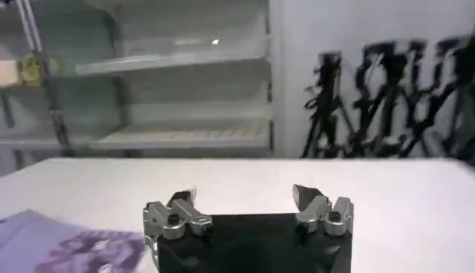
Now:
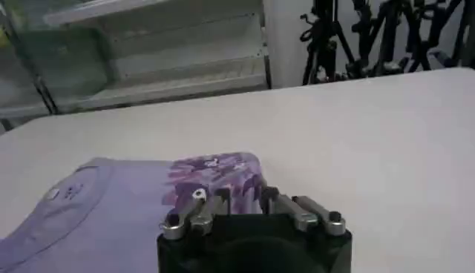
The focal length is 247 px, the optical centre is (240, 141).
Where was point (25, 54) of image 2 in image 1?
[51, 96]
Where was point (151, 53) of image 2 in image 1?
[165, 103]
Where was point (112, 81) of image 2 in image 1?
[123, 125]
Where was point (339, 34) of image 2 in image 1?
[341, 108]
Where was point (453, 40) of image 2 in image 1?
[448, 123]
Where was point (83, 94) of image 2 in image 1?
[95, 135]
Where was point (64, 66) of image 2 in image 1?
[83, 108]
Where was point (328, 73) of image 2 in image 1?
[330, 141]
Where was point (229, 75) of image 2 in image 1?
[235, 134]
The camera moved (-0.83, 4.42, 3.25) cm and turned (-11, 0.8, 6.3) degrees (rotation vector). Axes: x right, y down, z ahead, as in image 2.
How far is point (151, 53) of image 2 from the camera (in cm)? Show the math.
Match in image 1: (165, 103)
Lens distortion: small
Without the rotation = (165, 103) rotated by (11, -0.8, -6.3) degrees = (151, 61)
Disparity in y = 61 - 53 = 8 px, too small to triangulate
Estimated depth: about 137.6 cm
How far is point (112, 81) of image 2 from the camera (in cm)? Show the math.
Match in image 1: (123, 125)
Lens distortion: small
Without the rotation = (123, 125) rotated by (11, -0.8, -6.3) degrees = (112, 90)
Disparity in y = 90 - 81 = 9 px, too small to triangulate
Estimated depth: about 143.2 cm
